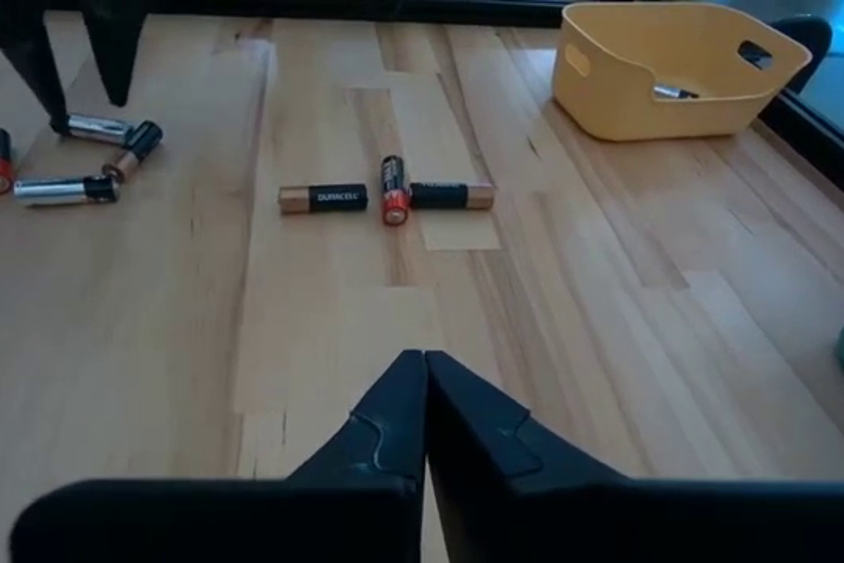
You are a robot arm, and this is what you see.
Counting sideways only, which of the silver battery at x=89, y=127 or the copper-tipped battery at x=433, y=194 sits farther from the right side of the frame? the silver battery
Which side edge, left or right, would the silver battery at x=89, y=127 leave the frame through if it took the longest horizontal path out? right
